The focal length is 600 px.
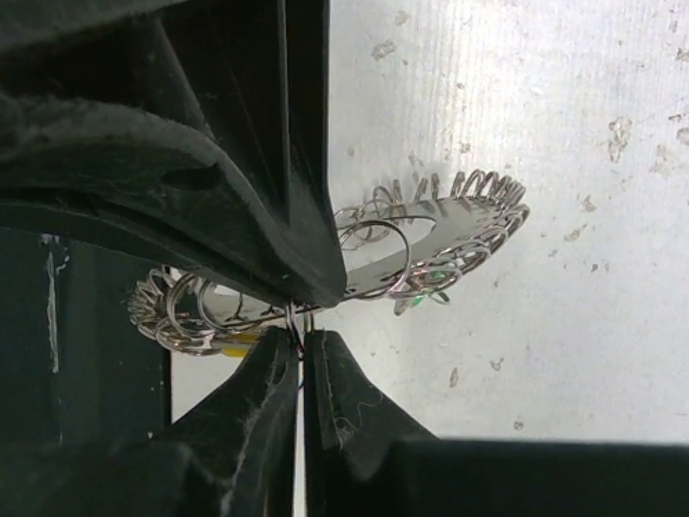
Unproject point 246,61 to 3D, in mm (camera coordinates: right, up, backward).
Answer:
(-18, 36, -109)

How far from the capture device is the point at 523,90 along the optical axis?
298 millimetres

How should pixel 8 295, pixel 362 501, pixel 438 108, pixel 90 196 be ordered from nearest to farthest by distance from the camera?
1. pixel 362 501
2. pixel 90 196
3. pixel 438 108
4. pixel 8 295

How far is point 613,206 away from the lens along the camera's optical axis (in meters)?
0.308

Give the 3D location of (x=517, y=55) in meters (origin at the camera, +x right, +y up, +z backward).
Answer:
(0.083, 0.098, -0.295)

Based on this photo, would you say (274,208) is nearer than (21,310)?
Yes

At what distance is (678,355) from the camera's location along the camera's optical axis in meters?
0.323

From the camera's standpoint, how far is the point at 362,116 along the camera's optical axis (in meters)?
0.303

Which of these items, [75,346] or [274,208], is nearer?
[274,208]

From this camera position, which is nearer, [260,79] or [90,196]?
[90,196]

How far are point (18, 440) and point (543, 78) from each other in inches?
13.85

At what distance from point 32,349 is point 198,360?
0.096m

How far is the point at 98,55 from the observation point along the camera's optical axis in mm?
70

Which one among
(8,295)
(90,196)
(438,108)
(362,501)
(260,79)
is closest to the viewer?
(362,501)

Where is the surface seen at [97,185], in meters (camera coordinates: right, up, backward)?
(-0.033, 0.010, -0.077)

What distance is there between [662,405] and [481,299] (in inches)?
4.50

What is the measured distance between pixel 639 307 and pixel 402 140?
15.1 cm

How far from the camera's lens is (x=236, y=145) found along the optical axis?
10.9 centimetres

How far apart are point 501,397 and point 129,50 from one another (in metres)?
0.299

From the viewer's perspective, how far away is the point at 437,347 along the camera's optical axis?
32.5cm

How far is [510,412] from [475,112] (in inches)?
6.34

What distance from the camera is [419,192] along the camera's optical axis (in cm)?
30.8

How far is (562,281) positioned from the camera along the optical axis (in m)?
0.316
